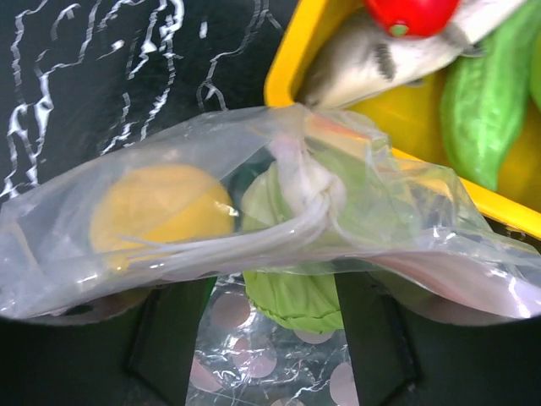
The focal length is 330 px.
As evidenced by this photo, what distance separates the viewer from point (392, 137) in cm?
22.8

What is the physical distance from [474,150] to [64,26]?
0.28 meters

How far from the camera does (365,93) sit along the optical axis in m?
0.19

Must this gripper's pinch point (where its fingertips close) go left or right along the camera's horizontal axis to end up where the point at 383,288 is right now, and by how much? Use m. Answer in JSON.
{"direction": "right", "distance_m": 0.032}

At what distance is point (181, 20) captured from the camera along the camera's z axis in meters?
0.22

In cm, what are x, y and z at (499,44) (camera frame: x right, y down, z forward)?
(12.4, -8.9, 18.0)

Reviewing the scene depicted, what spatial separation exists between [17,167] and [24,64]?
0.07m

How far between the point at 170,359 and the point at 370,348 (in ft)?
0.19

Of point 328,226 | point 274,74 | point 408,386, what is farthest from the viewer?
point 274,74

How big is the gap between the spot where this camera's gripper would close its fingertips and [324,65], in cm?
11.3

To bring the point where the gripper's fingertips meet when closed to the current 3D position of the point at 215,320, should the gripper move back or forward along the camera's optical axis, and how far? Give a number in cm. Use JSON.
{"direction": "forward", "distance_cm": 9.3}

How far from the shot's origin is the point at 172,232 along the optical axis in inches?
3.91

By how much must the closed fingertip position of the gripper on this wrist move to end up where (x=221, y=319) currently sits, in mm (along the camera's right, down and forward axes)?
(-36, 63, 93)

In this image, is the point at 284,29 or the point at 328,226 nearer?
the point at 328,226

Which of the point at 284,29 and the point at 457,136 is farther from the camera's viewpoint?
the point at 284,29

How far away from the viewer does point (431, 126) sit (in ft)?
0.75

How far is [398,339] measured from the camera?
7.4cm

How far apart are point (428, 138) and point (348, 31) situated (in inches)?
3.65

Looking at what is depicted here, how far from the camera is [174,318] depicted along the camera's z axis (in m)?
0.10

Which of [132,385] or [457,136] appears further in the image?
[457,136]

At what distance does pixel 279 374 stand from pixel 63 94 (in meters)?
0.25

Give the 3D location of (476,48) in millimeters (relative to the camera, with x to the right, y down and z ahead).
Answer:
(109, -85, 176)

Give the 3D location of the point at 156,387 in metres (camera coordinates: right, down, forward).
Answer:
(-0.030, 0.047, 0.085)

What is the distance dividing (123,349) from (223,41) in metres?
0.21

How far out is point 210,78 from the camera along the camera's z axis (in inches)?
8.92

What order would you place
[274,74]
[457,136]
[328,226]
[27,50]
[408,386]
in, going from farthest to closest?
[27,50], [457,136], [274,74], [328,226], [408,386]

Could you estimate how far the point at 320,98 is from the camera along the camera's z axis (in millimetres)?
192
